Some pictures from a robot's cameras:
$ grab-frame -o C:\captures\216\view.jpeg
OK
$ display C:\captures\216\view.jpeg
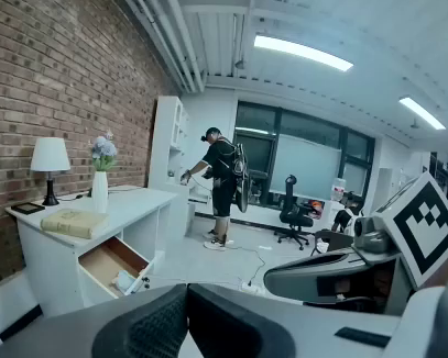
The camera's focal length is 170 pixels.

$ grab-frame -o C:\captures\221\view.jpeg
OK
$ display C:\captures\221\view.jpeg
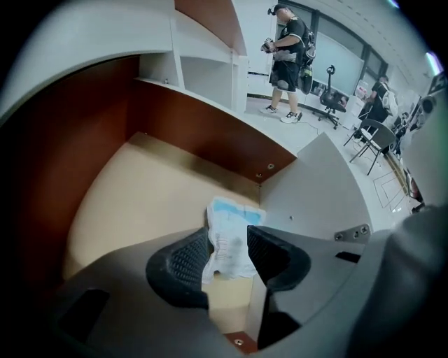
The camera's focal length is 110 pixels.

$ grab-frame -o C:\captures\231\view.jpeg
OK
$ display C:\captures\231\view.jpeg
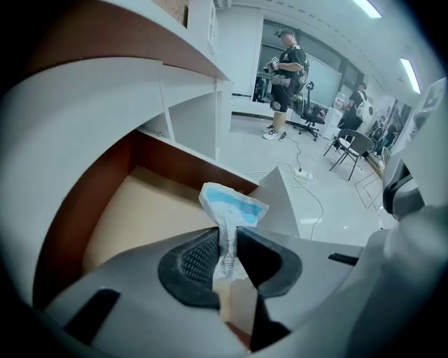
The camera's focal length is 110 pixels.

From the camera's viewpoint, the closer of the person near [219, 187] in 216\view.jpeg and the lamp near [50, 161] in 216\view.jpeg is the lamp.
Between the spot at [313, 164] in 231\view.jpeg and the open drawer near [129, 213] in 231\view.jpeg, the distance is 1.764 m.
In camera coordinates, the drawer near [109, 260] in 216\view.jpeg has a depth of 0.635 m.
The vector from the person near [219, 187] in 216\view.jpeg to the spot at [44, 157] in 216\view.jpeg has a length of 1.787 m.
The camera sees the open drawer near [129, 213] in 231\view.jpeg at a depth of 0.155 m.
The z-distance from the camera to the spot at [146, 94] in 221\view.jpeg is 0.108 m.
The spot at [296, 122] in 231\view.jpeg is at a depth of 2.316 m.
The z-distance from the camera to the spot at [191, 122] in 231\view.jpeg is 0.640 m.
